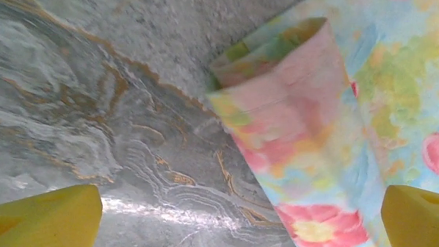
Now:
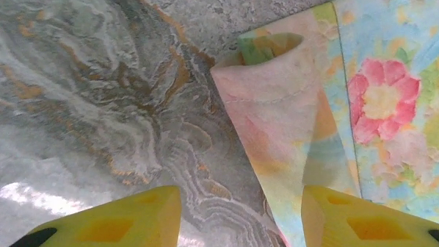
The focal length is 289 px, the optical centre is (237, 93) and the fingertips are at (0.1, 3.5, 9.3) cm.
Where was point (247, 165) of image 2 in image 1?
[204, 152]
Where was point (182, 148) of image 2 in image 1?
[137, 147]
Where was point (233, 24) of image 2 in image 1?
[158, 30]
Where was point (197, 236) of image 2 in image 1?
[171, 220]
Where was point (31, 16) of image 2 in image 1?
out of view
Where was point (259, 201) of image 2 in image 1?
[224, 182]
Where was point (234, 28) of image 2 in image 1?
[160, 33]
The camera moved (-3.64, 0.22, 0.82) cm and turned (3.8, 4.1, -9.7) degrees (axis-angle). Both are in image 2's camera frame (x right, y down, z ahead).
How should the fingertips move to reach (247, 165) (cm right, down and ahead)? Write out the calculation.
Match in image 1: (204, 152)
Lens distortion: small
With the camera's turn undone = (204, 152) rotated by (-3.8, -4.1, 9.7) degrees = (171, 165)
Parallax in x = 171 − 247 = -76 px
Pixels from centre = 171 − 237 = -66 px
Depth = (focal length × move right − pixels from centre × move ahead) ÷ parallax = (289 × (-3.64) − (-66) × 0.82) ÷ (-76) = (-1051.96 − (-54.12)) ÷ (-76) = -997.84 ÷ (-76) = 13.1 cm
Right of the camera = (x − centre x) × depth ÷ focal length = (247 − 237) × 13.1 ÷ 289 = 0.5 cm
Down from the camera = (y − centre y) × depth ÷ focal length = (165 − 93) × 13.1 ÷ 289 = 3.3 cm
Offset = (right, down, depth) − fingertips = (0.5, 3.3, 13.1) − (0.1, 3.5, 9.3) = (0.4, -0.2, 3.8) cm
Between the fingers? no
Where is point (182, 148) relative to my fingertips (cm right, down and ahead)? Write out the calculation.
Match in image 1: (137, 147)
Lens distortion: small
With the camera's turn undone = (137, 147) rotated by (-3.8, -4.1, 9.7) degrees = (102, 149)
Parallax in x = 102 − 182 = -80 px
Pixels from centre = 102 − 237 = -135 px
Depth = (focal length × move right − pixels from centre × move ahead) ÷ parallax = (289 × (-3.64) − (-135) × 0.82) ÷ (-80) = (-1051.96 − (-110.7)) ÷ (-80) = -941.26 ÷ (-80) = 11.8 cm
Right of the camera = (x − centre x) × depth ÷ focal length = (182 − 237) × 11.8 ÷ 289 = -2.2 cm
Down from the camera = (y − centre y) × depth ÷ focal length = (148 − 93) × 11.8 ÷ 289 = 2.2 cm
Offset = (right, down, depth) − fingertips = (-2.2, 2.2, 11.8) − (0.1, 3.5, 9.3) = (-2.3, -1.3, 2.5) cm
Between the fingers? no
